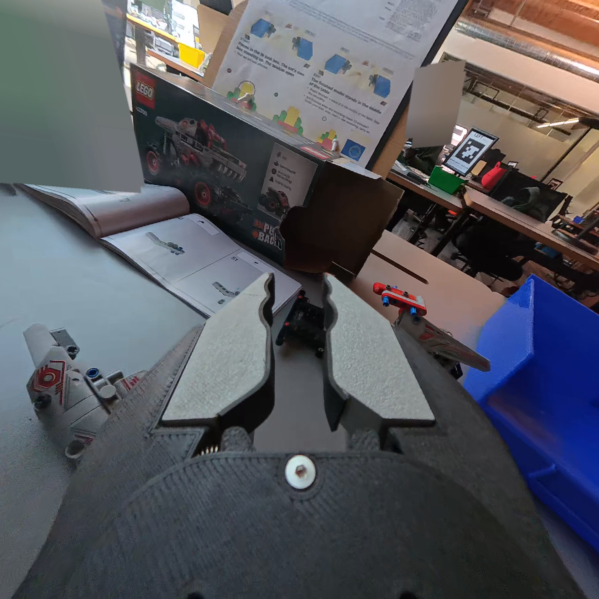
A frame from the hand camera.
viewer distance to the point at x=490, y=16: 4.635 meters.
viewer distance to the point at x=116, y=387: 0.157 meters.
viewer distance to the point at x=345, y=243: 0.370 meters.
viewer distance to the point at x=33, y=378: 0.141 meters.
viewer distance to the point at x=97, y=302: 0.215 meters.
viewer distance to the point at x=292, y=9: 0.384 meters.
